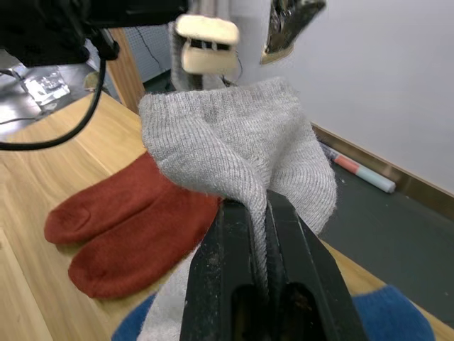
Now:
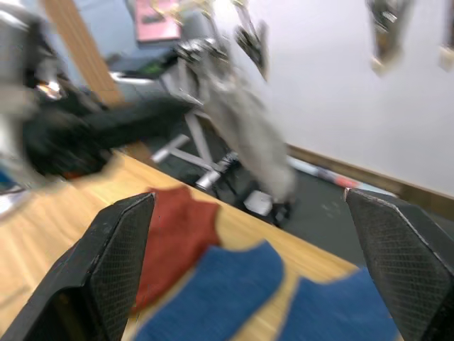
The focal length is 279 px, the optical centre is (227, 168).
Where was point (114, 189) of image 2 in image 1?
[106, 144]
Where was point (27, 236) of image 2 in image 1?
[2, 185]
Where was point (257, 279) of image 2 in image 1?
hidden
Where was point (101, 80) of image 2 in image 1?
hidden
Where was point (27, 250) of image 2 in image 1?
[1, 202]
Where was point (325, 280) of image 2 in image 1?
hidden
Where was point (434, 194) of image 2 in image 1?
[431, 187]
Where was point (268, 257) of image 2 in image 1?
hidden
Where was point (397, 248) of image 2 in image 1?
on the gripper
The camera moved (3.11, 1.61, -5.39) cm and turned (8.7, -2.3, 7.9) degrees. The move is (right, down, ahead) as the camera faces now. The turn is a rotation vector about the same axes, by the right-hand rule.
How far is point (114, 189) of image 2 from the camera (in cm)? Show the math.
Match in image 1: (106, 144)
Lens distortion: small
With the camera's turn undone = (106, 144) rotated by (-8.7, 2.3, -7.9) degrees = (120, 202)
Parallax in y = 202 - 189 = 13 px
Pixels from centre = 202 - 168 = 34 px
Depth = (focal length * move down - pixels from centre * move ahead) / parallax = (279 * 1.61 - 34 * (-5.39)) / 13 = (449.19 - (-183.26)) / 13 = 632.45 / 13 = 48.7 cm
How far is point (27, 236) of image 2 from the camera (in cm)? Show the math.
Match in image 1: (2, 185)
Lens distortion: too large to triangulate
Depth: about 43.9 cm
